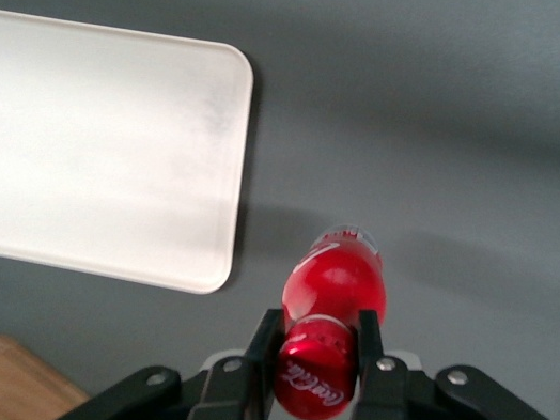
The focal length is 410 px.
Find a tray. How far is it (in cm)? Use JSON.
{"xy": [122, 159], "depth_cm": 45.3}
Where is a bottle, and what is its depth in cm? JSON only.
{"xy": [333, 297], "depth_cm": 15.8}
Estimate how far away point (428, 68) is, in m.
0.415
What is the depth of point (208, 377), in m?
0.103
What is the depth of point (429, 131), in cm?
42.4
